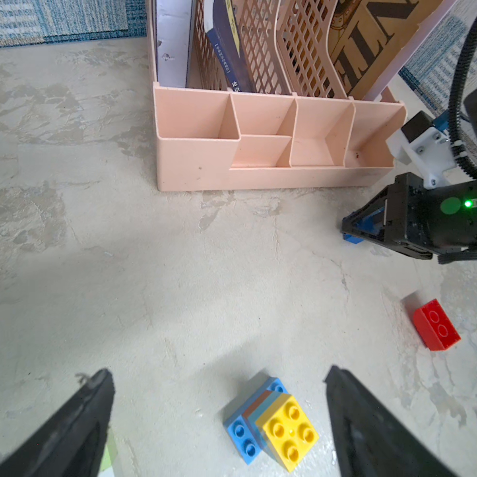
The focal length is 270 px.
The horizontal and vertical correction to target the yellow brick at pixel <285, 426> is 0.042 meters right and 0.114 meters down.
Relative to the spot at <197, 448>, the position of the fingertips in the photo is higher.
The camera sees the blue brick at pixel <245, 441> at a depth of 0.232 meters.
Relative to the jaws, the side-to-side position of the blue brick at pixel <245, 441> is 0.017 meters right.
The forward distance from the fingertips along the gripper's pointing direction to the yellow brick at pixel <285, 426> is 0.049 meters.
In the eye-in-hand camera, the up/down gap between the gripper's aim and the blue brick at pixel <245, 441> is 0.170 meters down.
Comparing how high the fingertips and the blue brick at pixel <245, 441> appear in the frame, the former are higher.
